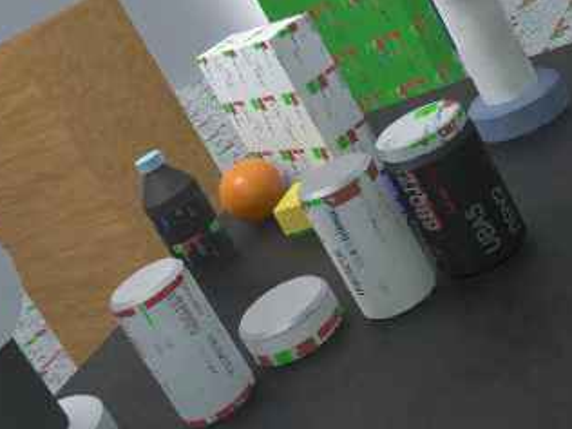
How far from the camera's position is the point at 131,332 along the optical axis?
729 mm

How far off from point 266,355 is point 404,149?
0.20m

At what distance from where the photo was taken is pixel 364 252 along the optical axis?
0.73 metres

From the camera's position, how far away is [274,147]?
3.655 feet

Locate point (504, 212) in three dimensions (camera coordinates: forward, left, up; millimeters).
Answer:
(729, -168, 2)

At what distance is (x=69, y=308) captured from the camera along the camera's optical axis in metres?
2.28

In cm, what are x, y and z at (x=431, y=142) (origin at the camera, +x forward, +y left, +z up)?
(70.1, -10.8, 5.4)

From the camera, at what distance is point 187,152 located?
2.23 meters

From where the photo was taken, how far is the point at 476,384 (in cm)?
62.1

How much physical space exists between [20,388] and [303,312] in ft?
0.76

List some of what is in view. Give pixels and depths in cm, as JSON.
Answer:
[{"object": "box", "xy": [286, 98], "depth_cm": 102.4}, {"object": "can", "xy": [366, 236], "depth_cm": 72.1}, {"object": "bottle", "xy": [185, 218], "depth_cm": 101.6}]

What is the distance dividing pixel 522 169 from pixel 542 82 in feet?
0.39

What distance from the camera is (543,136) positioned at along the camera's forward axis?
912mm

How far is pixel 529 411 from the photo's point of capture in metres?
0.57
